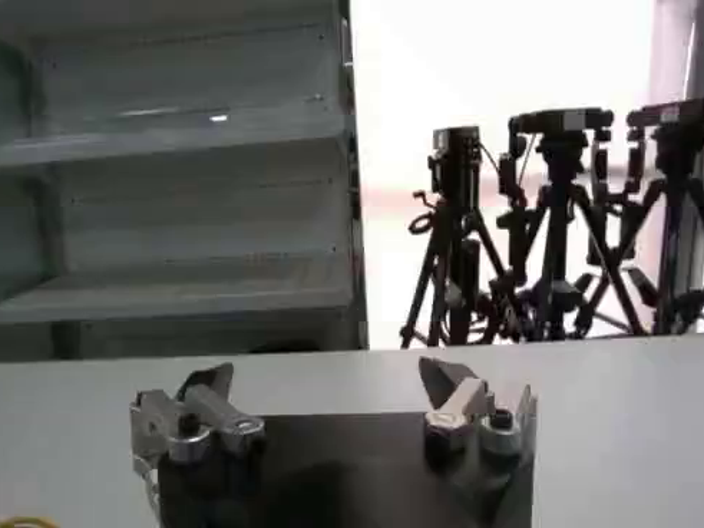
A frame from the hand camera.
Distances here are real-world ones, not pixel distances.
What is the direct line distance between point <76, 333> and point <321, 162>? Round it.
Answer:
approx. 0.93 m
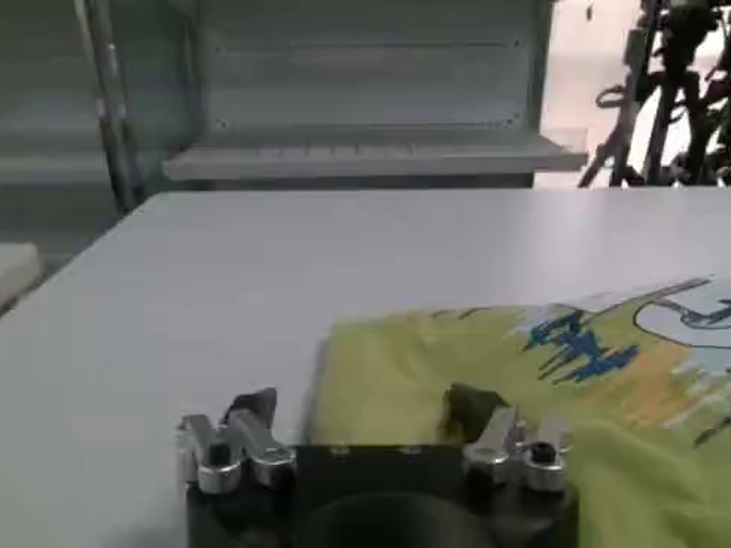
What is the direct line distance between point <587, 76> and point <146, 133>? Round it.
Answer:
approx. 1.15 m
